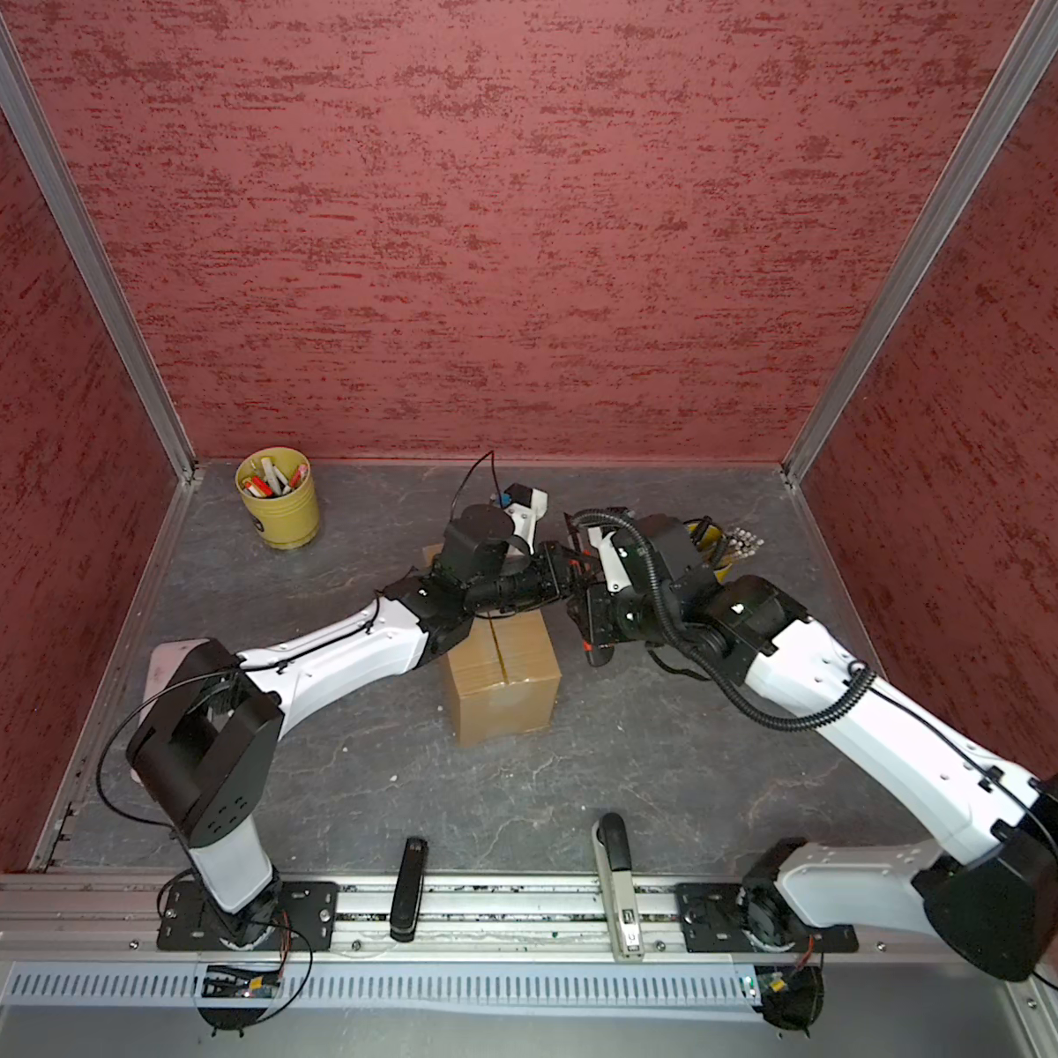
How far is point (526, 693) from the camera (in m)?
0.780
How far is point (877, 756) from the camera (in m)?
0.462
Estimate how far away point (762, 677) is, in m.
0.511
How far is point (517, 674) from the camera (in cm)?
78.0
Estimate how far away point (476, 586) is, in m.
0.665
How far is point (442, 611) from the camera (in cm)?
63.8
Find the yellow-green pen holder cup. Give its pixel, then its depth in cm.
(286, 516), 100.2 cm
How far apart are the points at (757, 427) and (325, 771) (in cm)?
96.5
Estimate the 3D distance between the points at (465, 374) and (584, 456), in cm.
31.2
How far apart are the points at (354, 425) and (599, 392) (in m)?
0.453
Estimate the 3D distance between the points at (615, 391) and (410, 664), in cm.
70.9
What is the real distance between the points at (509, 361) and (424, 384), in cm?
15.3
